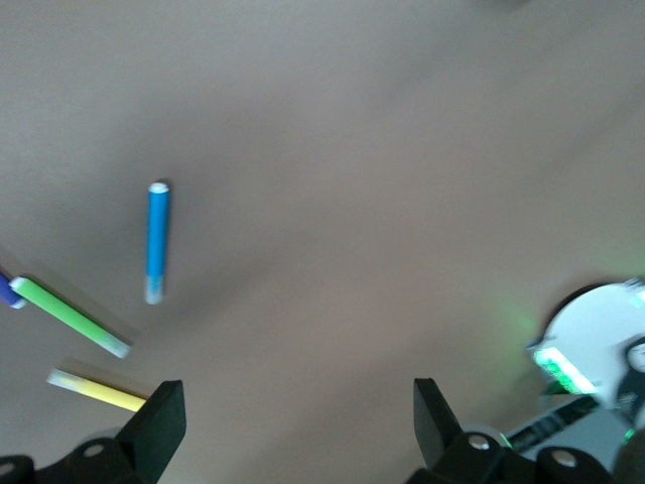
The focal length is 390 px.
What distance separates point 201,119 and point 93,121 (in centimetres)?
8.9

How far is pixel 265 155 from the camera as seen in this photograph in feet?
1.218

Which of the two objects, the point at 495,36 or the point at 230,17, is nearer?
the point at 230,17

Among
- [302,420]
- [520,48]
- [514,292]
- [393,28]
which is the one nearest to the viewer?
[393,28]

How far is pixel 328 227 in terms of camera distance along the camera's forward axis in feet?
1.383

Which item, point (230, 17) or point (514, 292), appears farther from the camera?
point (514, 292)

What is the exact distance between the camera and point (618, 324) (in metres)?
0.497

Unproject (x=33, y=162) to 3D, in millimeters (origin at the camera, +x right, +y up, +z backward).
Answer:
(-253, 70, -336)

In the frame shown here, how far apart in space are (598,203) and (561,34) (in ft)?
0.706

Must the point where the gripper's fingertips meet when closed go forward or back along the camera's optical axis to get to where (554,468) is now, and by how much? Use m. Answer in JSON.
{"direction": "back", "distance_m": 0.072}

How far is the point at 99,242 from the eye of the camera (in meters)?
0.381

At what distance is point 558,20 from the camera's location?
1.190 feet

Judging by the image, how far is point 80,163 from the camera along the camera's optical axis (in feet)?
1.127

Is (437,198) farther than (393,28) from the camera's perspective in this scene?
Yes

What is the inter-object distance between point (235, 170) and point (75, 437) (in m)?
0.414

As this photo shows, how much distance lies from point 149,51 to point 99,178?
122mm

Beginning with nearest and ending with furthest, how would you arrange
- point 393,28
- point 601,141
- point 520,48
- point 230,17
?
point 230,17 → point 393,28 → point 520,48 → point 601,141

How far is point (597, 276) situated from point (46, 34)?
67.3cm

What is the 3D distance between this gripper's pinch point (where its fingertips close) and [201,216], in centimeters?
26.6

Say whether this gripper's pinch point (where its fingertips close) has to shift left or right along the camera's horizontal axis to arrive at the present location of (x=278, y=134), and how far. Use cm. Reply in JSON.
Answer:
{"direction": "left", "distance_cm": 3.2}

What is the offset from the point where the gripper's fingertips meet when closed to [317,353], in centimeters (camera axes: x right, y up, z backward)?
(0.2, -8.3, -34.3)

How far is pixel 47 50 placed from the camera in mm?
300

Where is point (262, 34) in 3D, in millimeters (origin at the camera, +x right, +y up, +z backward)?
(-52, 174, -323)

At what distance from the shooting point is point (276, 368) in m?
0.506

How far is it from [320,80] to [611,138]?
340 millimetres

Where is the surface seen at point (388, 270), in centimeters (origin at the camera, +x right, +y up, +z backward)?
(7.6, -3.2, -46.5)

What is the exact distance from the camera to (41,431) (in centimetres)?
48.1
